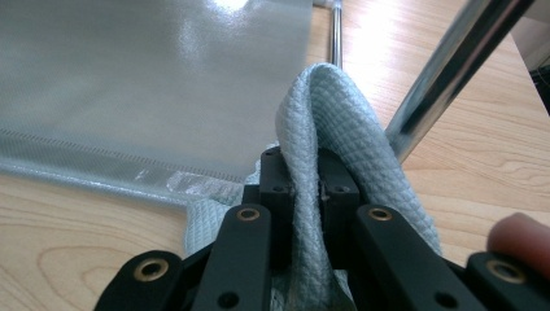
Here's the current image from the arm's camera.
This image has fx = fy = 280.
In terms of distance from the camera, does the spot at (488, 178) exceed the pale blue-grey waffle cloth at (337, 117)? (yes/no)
Yes.
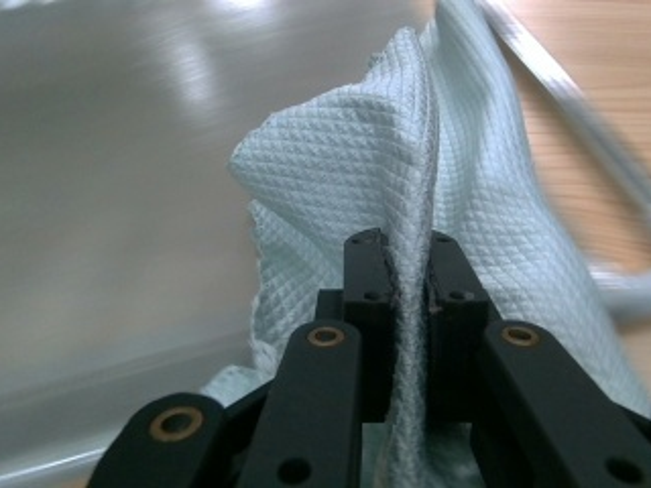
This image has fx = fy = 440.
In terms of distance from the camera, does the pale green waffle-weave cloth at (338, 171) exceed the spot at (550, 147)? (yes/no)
No.
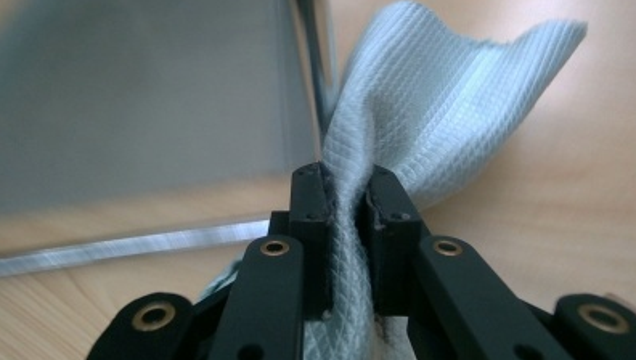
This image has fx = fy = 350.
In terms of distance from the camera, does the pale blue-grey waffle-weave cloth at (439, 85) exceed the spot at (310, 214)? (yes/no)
Yes.
